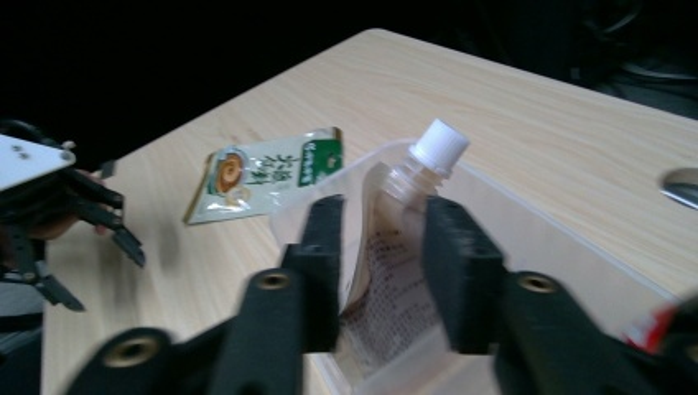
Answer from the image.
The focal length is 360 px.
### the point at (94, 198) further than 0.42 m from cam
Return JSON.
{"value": false}

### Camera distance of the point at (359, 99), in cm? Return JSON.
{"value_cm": 50.2}

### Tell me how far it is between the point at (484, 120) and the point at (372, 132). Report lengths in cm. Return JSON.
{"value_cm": 13.0}

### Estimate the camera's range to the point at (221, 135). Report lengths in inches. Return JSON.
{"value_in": 20.5}

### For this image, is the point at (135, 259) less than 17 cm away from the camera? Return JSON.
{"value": false}

